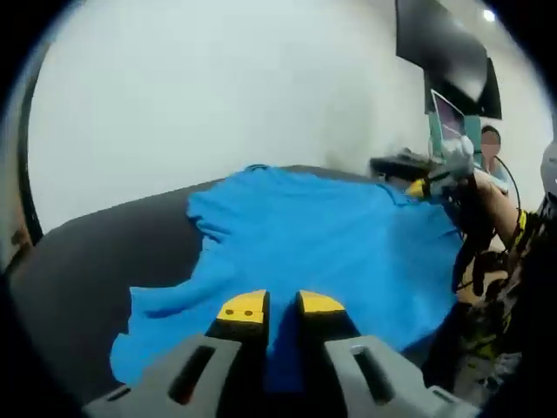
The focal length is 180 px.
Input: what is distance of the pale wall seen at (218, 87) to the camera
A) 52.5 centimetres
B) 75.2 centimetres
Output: A) 52.5 centimetres
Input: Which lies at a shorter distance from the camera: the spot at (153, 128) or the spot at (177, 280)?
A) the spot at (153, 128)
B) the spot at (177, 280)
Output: B) the spot at (177, 280)
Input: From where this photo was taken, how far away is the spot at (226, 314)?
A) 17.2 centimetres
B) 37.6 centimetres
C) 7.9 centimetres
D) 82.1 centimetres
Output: C) 7.9 centimetres
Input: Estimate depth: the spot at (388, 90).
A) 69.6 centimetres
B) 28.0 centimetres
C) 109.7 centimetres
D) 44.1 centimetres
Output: C) 109.7 centimetres
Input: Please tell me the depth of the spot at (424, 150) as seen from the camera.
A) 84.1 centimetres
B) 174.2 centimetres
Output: B) 174.2 centimetres
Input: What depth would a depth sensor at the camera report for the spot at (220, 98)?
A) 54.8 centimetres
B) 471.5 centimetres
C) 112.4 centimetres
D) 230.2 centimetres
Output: A) 54.8 centimetres
